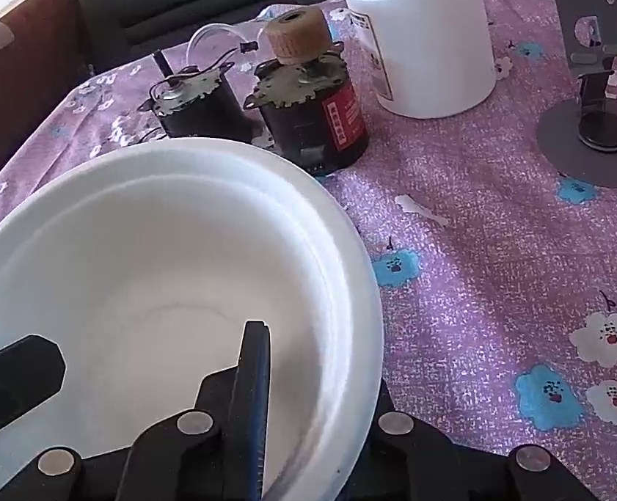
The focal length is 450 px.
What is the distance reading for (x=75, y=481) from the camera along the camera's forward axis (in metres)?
0.062

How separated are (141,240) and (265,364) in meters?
0.066

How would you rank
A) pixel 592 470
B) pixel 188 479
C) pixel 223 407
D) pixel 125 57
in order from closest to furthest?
1. pixel 188 479
2. pixel 223 407
3. pixel 592 470
4. pixel 125 57

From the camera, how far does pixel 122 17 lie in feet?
4.286

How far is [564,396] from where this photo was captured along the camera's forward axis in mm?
125

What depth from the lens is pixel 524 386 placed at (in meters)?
0.134

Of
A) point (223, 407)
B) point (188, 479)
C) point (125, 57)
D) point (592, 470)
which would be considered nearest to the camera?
point (188, 479)

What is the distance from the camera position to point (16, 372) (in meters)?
0.101

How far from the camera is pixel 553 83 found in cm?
25.1

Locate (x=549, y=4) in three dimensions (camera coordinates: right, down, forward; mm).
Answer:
(221, -215, 318)

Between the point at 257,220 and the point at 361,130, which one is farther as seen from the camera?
the point at 361,130

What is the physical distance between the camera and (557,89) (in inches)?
9.72

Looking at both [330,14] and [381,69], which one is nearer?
[381,69]

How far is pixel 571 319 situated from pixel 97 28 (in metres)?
1.664

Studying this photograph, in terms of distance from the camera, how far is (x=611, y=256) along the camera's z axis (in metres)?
0.166

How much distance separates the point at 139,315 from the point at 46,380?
0.142 feet

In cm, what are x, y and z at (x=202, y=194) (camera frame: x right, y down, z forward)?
(-3.2, -1.7, 13.2)

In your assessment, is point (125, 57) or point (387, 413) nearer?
point (387, 413)

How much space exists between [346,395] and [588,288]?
136 millimetres

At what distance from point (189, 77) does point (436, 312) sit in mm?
234

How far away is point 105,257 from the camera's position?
0.141 m

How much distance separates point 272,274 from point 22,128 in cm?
156.0

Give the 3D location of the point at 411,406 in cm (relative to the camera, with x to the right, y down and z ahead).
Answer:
(3.9, 6.0, 16.2)
